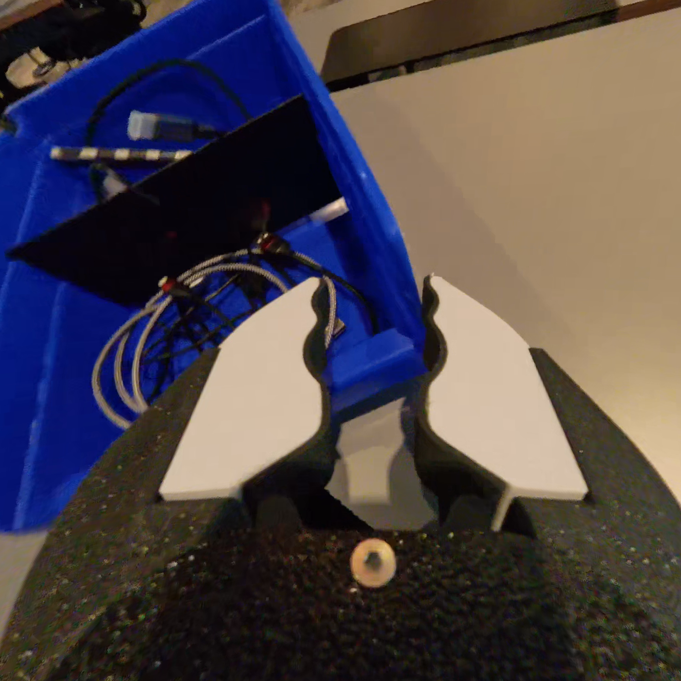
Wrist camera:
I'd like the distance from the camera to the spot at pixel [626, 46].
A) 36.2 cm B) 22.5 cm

B)

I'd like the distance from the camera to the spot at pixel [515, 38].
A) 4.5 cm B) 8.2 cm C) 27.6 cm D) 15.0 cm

C)

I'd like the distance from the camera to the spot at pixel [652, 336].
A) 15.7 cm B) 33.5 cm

A)

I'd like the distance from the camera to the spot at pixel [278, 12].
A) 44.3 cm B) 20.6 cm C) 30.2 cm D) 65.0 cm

B)

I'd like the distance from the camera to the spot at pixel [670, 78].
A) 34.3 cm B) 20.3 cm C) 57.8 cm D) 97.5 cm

B)

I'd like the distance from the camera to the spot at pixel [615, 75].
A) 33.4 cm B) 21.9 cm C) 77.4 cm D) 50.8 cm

B)

